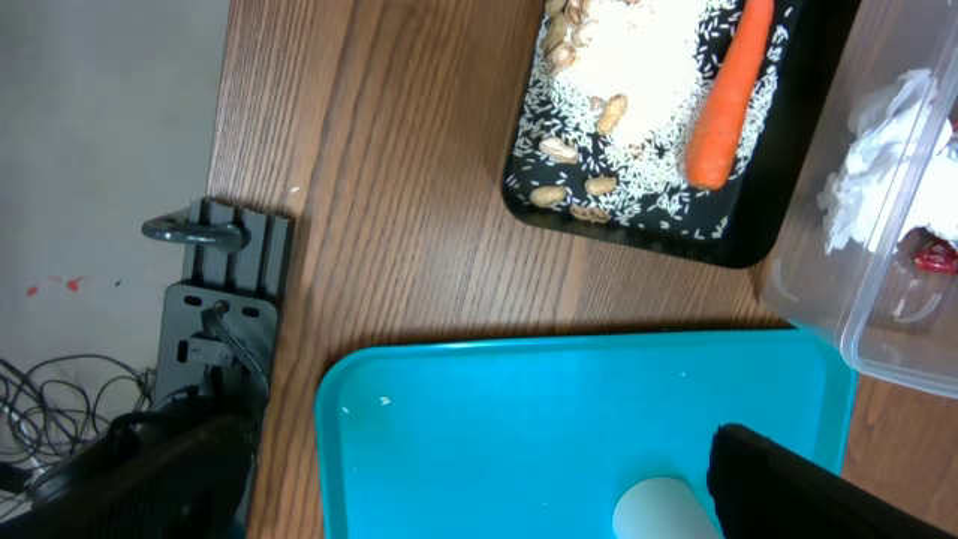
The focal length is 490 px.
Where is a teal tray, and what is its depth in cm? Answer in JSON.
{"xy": [490, 439], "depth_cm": 37.5}
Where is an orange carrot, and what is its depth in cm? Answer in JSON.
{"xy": [713, 144], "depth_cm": 31.0}
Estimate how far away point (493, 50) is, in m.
0.312
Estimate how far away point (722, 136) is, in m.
0.309
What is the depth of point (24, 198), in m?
1.048
